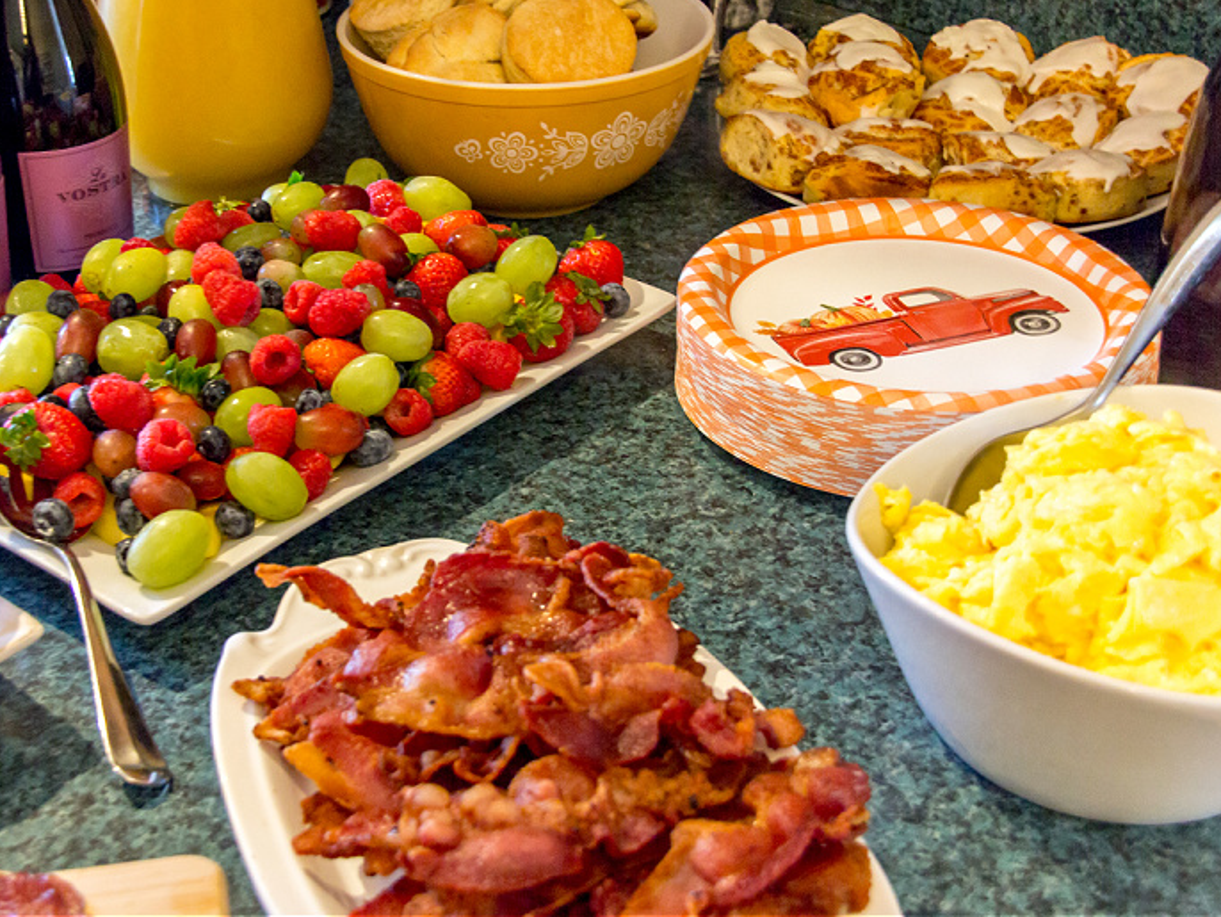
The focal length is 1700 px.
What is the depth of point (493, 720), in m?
0.575
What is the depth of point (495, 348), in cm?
78.6
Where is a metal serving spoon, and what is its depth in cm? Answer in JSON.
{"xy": [97, 641], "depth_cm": 65.6}
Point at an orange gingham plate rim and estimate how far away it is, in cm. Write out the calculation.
Location: (908, 223)
Opposite edges: (677, 287), (1147, 287)
Apparent size = 1147 - 677 = 470 px
Physical size ≈ 23.5 cm
Distance from the camera = focal length × physical size / apparent size = 1700 × 23.5 / 470 = 85.0 cm
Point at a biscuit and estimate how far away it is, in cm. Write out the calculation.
Location: (566, 38)
Opposite edges: (504, 40), (634, 34)
Apparent size = √((634 - 504)² + (40 - 34)²) = 130 px
Physical size ≈ 7.2 cm
Distance from the camera = focal length × physical size / apparent size = 1700 × 7.2 / 130 = 94.2 cm
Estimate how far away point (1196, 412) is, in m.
0.664
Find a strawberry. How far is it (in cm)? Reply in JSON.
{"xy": [47, 440], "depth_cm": 70.3}
